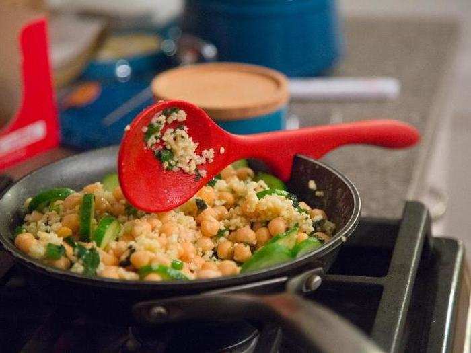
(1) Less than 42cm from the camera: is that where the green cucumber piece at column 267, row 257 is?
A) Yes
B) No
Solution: B) No
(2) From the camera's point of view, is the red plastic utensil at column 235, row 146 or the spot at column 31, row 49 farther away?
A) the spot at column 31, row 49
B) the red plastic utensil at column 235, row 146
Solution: A) the spot at column 31, row 49
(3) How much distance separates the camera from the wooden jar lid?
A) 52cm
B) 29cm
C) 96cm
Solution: C) 96cm
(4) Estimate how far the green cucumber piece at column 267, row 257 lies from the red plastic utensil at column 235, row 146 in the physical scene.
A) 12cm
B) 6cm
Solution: A) 12cm
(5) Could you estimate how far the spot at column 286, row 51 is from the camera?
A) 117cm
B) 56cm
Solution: A) 117cm
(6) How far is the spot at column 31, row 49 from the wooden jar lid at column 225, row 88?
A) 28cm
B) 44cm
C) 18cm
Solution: C) 18cm
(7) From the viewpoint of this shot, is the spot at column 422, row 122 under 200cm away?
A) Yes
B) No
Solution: A) Yes
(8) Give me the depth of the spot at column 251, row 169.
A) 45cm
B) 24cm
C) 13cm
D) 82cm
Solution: D) 82cm
